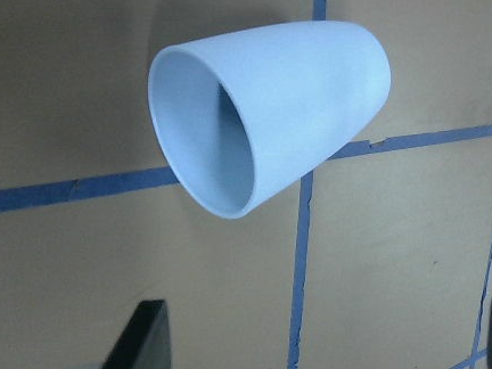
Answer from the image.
### length the cup please
Roughly is fine.
117mm

